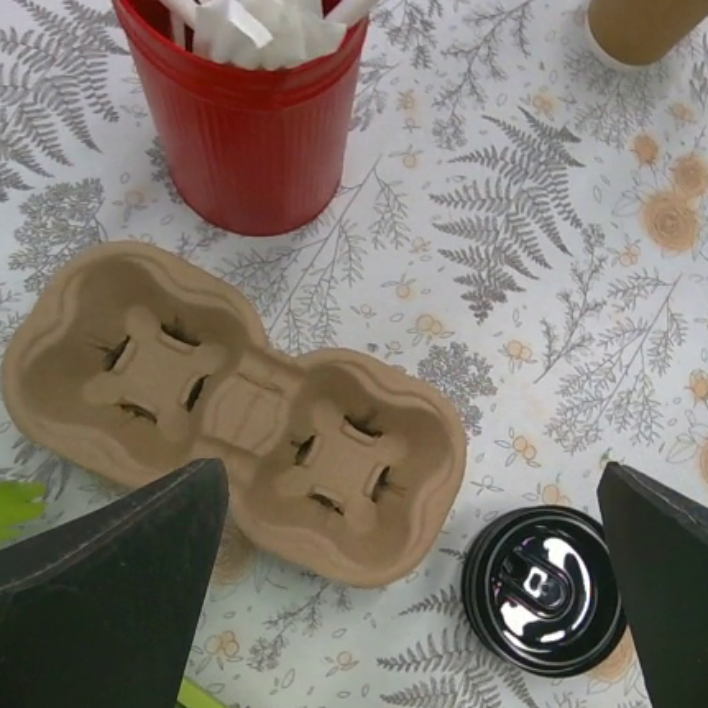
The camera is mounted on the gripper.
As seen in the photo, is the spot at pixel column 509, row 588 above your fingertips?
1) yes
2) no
2
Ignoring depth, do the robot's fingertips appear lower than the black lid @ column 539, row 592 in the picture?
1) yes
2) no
2
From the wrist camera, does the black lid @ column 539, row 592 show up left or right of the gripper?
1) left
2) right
2
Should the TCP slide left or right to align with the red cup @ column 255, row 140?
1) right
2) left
2
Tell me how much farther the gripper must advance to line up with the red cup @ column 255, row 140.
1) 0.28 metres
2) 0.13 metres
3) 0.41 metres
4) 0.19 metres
4
